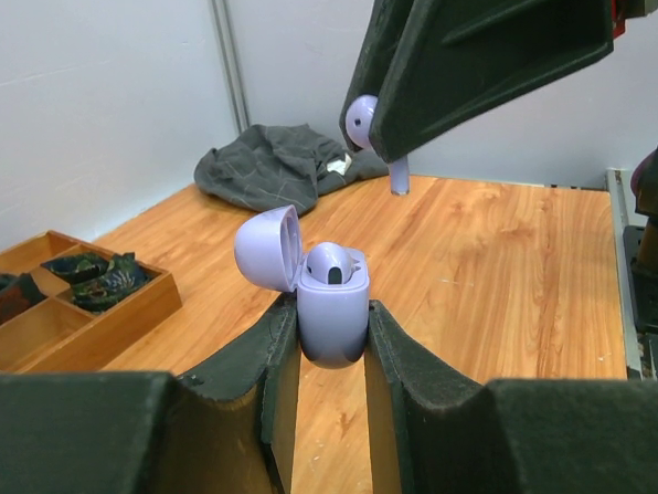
Estimate the camera's range to the spot at pixel 316,74.
849 mm
Estimate the camera's range to the spot at pixel 650,281.
439 mm
Estimate the camera's range to the spot at pixel 629,217.
568 mm
Estimate the camera's range to the spot at pixel 597,315.
419 mm
Estimate the camera's range to the spot at pixel 554,282.
470 mm
Estimate the camera's range to the spot at pixel 484,275.
495 mm
What depth does the camera see the spot at pixel 7,438 at?
31 mm
